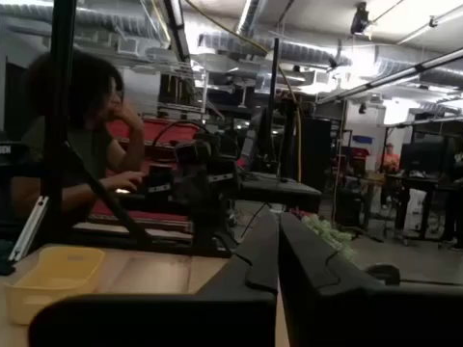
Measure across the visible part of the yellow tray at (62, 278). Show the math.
True span ≈ 16.1 cm
Opposite edges: (7, 301), (103, 252)
Span in pixels = √((103 − 7)² + (301 − 252)²) = 108 px
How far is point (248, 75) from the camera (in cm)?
467.3
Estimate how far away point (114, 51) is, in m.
4.503
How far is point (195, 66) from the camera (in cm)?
461.7
